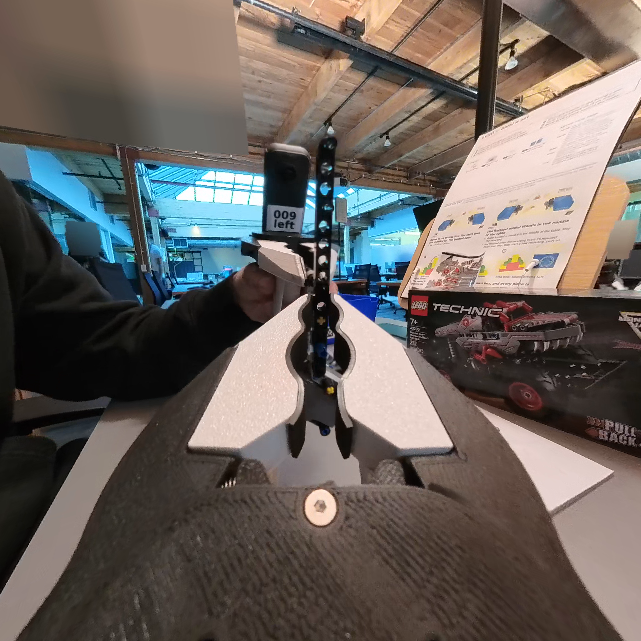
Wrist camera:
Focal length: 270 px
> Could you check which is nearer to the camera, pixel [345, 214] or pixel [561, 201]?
Pixel [561, 201].
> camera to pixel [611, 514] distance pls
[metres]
0.185 m.
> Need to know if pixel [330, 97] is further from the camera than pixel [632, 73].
Yes.
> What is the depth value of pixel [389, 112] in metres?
4.098 m.
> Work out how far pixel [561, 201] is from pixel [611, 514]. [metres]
0.415 m.
